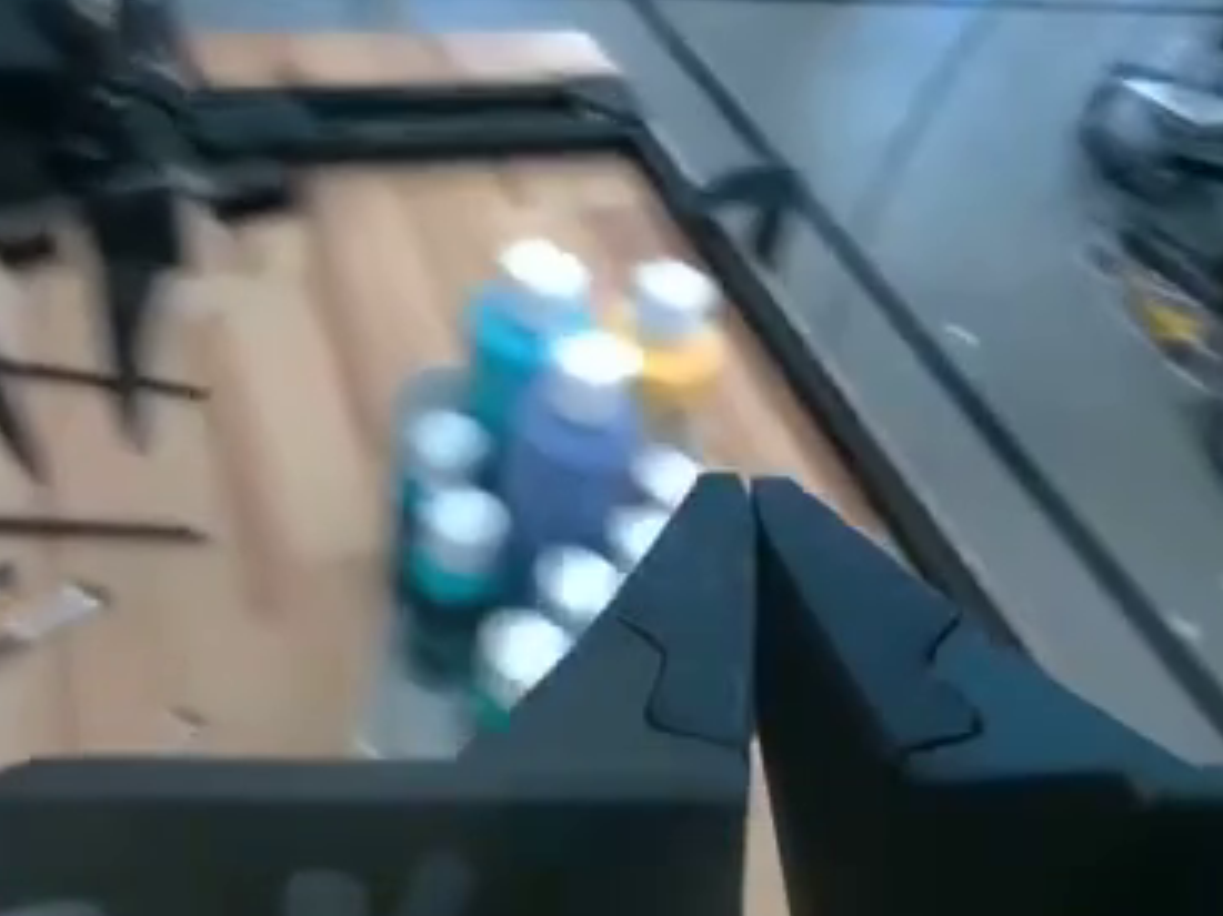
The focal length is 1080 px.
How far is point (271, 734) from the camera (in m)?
0.426
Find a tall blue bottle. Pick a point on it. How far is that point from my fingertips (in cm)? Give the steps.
Where the fingertips would meet: at (765, 589), depth ~ 10.9 cm
Tall blue bottle: at (531, 304), depth ~ 40.4 cm
Forward = object depth - fingertip depth = 40.4 - 10.9 = 29.5 cm
Right of the fingertips ~ -5.9 cm
Down from the fingertips ~ -5.6 cm
Distance = sqrt(forward**2 + right**2 + down**2) = sqrt(29.5**2 + (-5.9)**2 + (-5.6)**2) = 30.6 cm
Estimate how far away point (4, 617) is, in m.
0.436
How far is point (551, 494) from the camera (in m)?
0.389
